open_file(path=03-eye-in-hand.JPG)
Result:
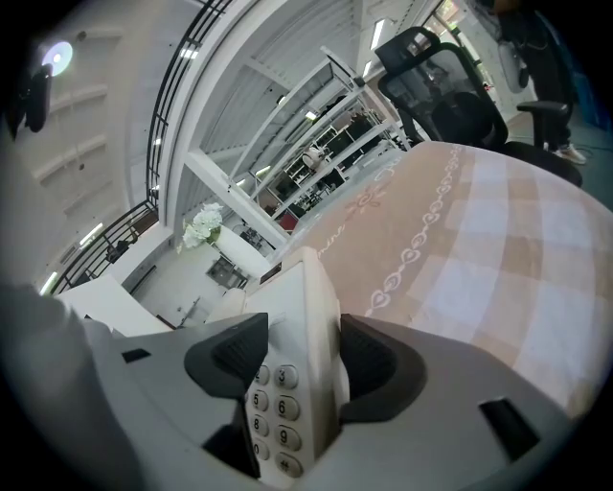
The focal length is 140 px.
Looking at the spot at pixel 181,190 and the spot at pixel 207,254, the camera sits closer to the spot at pixel 181,190.
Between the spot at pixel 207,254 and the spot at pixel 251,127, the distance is four hundred eleven centimetres.
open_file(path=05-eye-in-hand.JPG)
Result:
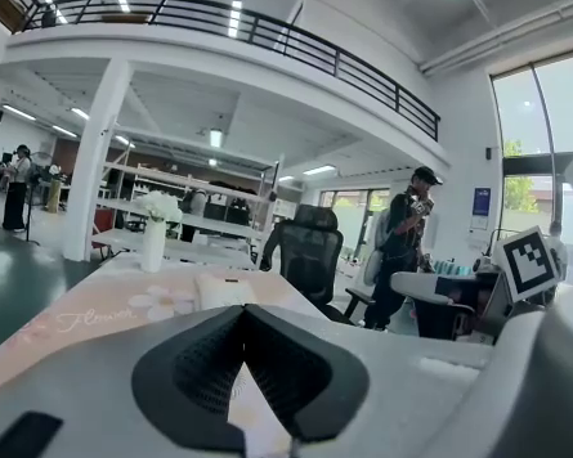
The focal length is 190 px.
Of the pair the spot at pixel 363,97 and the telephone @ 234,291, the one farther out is the spot at pixel 363,97.
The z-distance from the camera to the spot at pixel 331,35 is two hundred thirty-two centimetres.
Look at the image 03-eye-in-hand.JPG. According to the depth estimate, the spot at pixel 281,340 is nine centimetres from the camera.
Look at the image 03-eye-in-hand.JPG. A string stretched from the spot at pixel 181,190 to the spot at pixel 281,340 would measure three hundred thirty-three centimetres.
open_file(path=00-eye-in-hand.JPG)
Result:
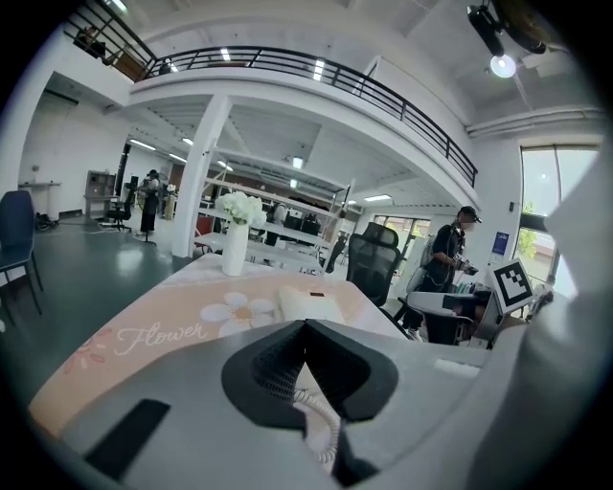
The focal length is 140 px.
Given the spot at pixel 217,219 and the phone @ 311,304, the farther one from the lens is the spot at pixel 217,219.
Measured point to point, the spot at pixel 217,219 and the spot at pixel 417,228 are five hundred twenty-eight centimetres apart.
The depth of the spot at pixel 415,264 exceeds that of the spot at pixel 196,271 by two hundred sixty-five centimetres.
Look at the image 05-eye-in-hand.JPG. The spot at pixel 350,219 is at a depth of five hundred twenty-five centimetres.
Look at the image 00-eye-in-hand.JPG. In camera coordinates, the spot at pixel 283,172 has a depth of two hundred eleven centimetres.
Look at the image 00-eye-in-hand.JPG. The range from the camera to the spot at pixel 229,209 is thirty-four centimetres.
